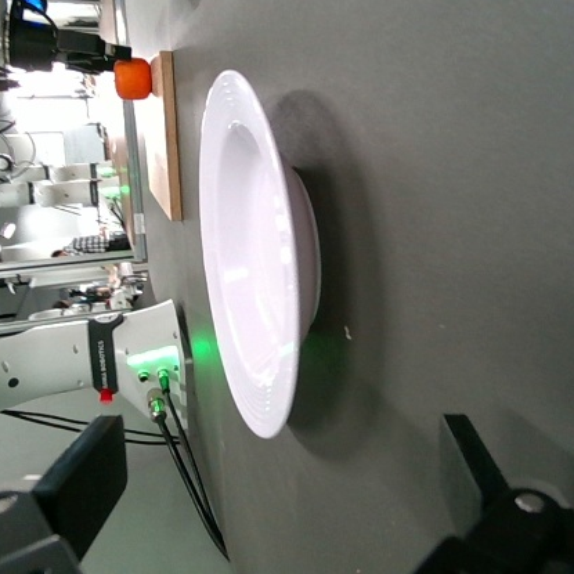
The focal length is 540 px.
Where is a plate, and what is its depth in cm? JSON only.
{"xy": [255, 257], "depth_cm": 36.0}
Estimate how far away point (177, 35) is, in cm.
65.2
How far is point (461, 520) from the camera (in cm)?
12.8
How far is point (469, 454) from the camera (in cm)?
12.5
